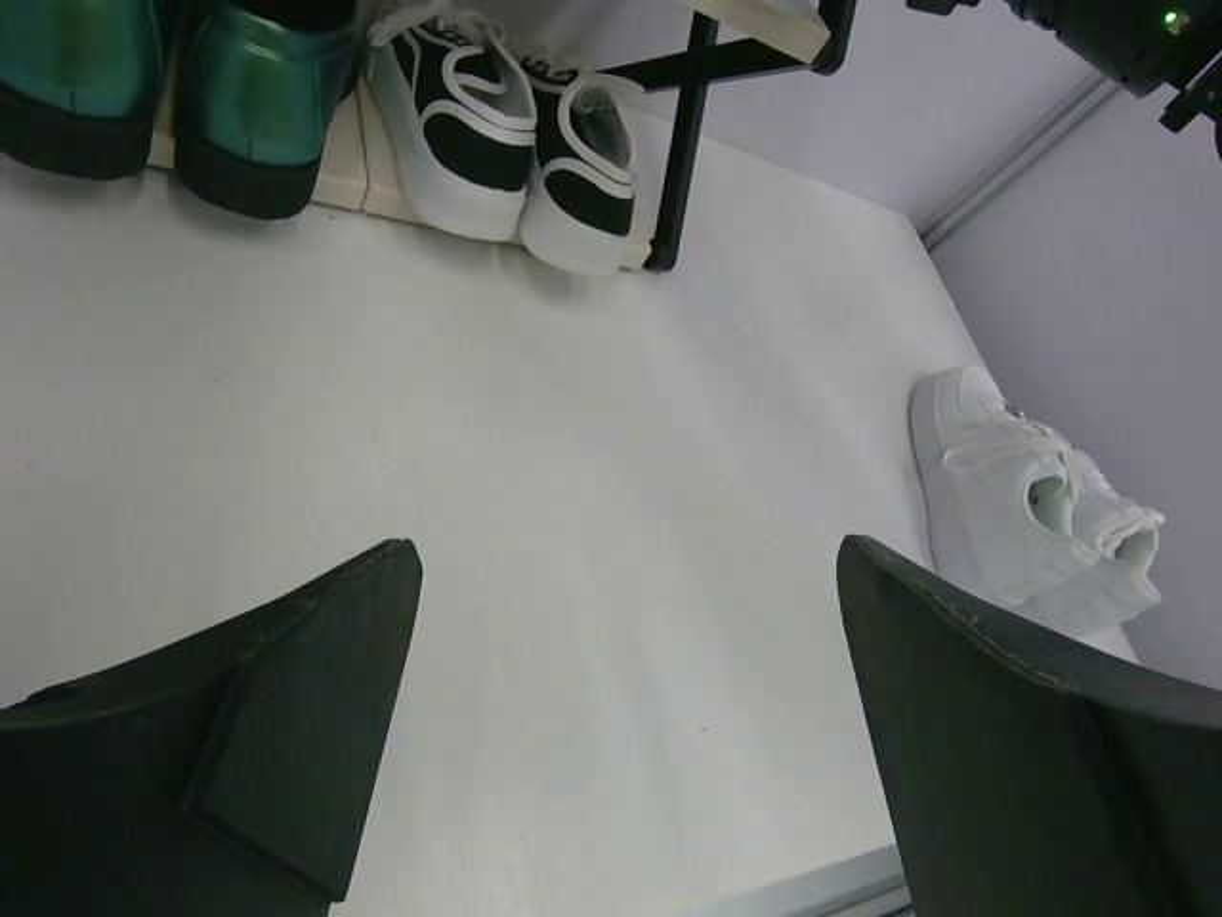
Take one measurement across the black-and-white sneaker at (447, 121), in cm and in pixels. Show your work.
Real span ≈ 9.6 cm
Opposite edges: (393, 139), (531, 95)
Span in pixels = √((531 - 393)² + (139 - 95)²) = 145 px
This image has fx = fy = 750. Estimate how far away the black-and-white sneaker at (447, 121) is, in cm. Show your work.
Depth = focal length · real span / span in pixels = 750 · 9.6 / 145 = 49.7 cm
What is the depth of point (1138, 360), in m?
0.82
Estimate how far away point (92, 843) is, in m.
0.06
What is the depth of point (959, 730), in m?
0.09
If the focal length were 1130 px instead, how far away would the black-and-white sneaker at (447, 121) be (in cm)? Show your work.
Depth = focal length · real span / span in pixels = 1130 · 9.6 / 145 = 74.8 cm
